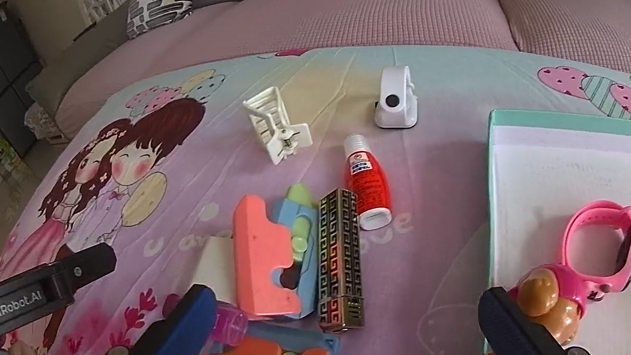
To end up at the pink watch, should the patterned lighter be nudged left or right?
right

Which way must the red bottle move to reach the pink watch, left or right?
right

Toward the patterned lighter in the image: is the white clip moved up or down?
down

